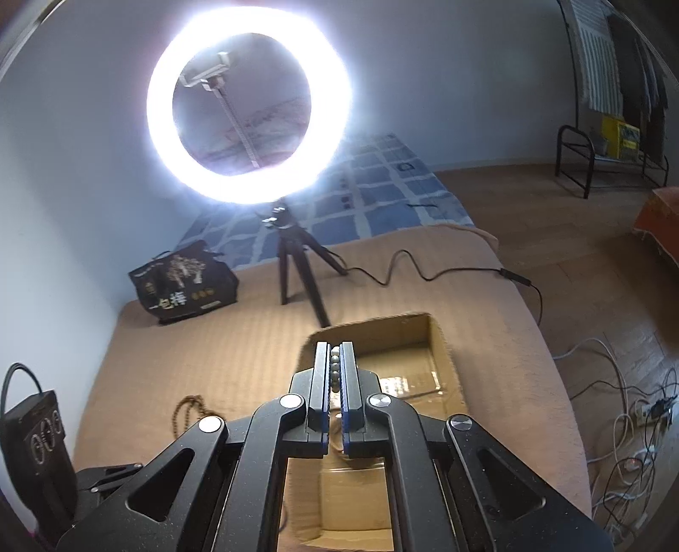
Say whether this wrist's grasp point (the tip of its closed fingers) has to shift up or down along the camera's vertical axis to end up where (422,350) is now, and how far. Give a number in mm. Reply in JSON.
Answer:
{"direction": "down", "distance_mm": 55}

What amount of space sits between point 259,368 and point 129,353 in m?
0.41

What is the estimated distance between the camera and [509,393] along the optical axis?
251 millimetres

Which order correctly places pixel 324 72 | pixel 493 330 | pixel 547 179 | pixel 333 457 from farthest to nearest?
1. pixel 547 179
2. pixel 493 330
3. pixel 333 457
4. pixel 324 72

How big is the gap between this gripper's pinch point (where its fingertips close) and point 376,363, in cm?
22.3

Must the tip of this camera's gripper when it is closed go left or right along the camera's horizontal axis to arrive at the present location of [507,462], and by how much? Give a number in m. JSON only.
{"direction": "right", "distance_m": 0.044}

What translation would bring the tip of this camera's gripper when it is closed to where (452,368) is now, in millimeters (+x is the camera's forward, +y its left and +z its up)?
(113, -122, -54)

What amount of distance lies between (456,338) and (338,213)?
48.5cm

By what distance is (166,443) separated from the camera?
11.98 inches

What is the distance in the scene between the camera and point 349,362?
104mm

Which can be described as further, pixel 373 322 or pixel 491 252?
pixel 491 252

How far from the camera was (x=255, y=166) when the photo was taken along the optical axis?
287 millimetres

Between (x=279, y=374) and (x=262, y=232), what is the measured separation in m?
0.48

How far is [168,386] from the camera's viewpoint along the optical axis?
39.4 centimetres

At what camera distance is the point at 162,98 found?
210 mm

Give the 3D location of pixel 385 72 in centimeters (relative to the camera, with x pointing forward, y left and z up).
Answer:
(108.1, -28.3, 116.0)

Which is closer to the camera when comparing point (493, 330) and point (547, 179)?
point (493, 330)

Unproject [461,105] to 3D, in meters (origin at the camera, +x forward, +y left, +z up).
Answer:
(1.160, -0.764, 1.060)

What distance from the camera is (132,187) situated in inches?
27.32

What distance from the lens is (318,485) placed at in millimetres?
232

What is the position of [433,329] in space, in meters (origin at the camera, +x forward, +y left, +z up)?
(0.297, -0.121, -0.058)

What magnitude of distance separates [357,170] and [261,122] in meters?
0.73

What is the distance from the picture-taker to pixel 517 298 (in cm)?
34.9

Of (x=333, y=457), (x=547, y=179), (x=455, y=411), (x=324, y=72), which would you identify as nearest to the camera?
(x=324, y=72)

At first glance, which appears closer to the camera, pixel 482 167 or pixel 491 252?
pixel 491 252

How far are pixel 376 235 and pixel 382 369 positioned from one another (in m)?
0.33

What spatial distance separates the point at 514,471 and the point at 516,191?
1550mm
